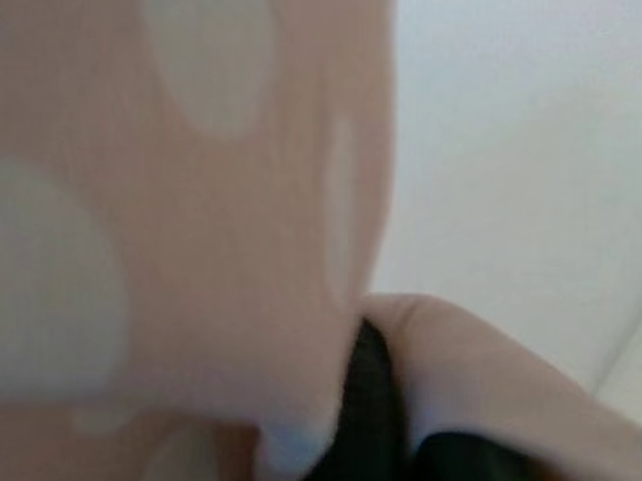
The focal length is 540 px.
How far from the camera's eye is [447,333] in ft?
0.275

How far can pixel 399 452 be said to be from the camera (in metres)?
0.064

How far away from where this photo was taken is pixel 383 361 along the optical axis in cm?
7.7

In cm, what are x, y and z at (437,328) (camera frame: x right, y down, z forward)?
(1.9, 1.5, 8.6)

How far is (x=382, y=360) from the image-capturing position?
7.7 cm

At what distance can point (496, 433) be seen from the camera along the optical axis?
0.065 metres

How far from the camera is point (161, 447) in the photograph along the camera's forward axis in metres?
0.077

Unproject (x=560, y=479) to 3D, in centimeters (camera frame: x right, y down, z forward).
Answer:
(3.1, 3.1, 6.6)

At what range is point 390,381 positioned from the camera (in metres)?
0.074

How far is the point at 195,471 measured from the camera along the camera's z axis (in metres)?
0.074

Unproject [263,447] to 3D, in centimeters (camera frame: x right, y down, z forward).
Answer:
(-0.7, 2.6, 6.5)

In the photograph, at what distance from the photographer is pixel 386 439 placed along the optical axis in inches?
2.48
